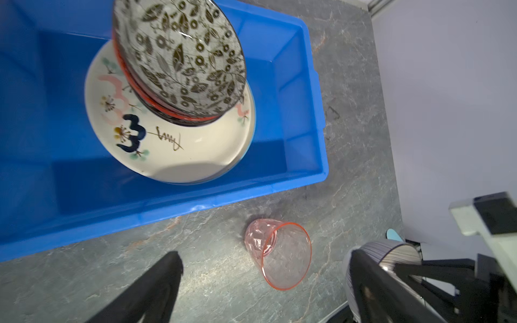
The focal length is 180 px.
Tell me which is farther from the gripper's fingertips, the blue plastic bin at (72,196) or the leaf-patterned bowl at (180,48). the blue plastic bin
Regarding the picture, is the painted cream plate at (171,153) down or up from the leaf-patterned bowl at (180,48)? down
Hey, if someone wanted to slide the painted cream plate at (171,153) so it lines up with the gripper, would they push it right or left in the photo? right
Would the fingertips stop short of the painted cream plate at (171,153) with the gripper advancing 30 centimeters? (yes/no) no
